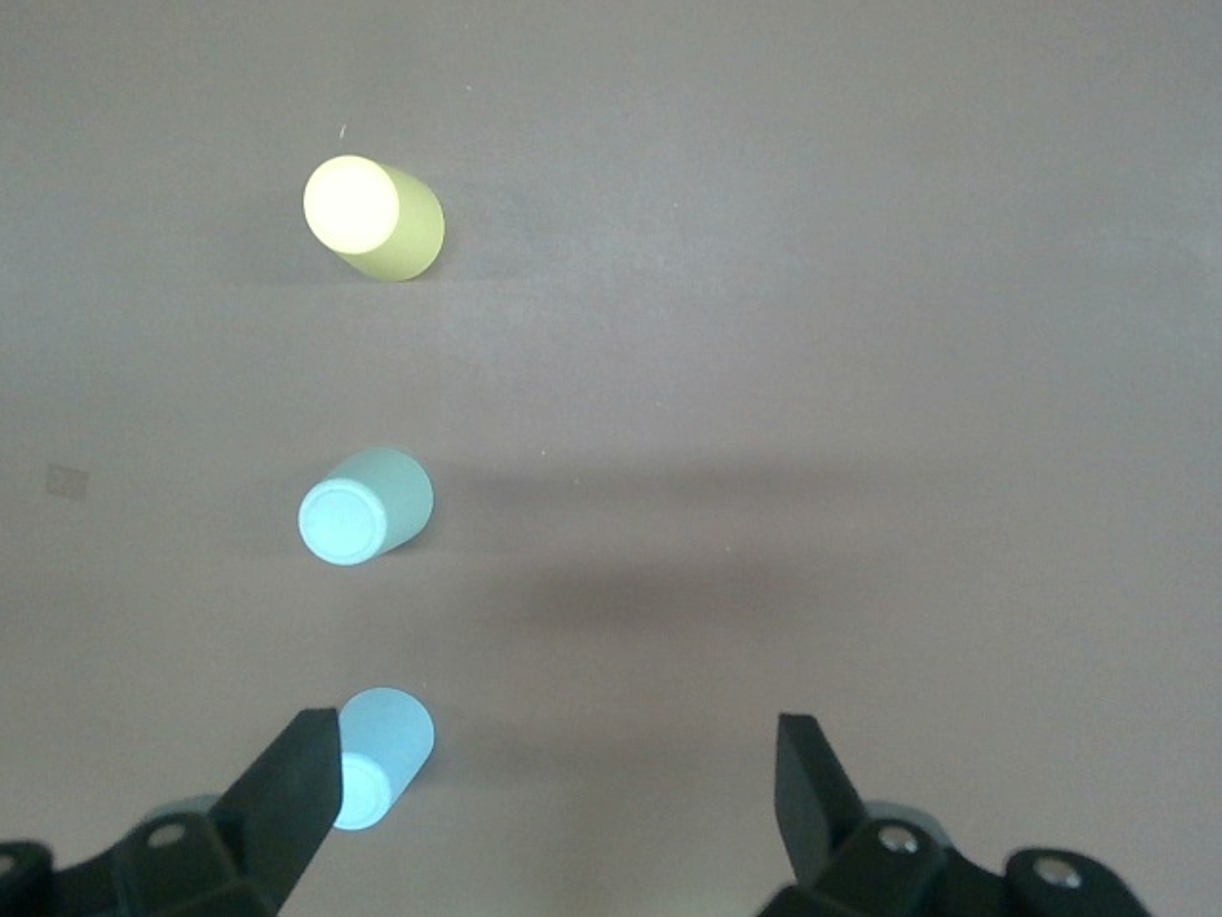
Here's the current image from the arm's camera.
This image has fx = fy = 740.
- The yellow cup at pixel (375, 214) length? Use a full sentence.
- The object referred to as the yellow cup at pixel (375, 214) is roughly 9.6 centimeters long.
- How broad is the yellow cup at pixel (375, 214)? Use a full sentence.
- Edge to edge, the yellow cup at pixel (375, 214) spans 6.3 centimeters.
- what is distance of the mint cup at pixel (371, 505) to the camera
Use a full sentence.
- From the lens, the mint cup at pixel (371, 505) is about 46.1 centimeters away.
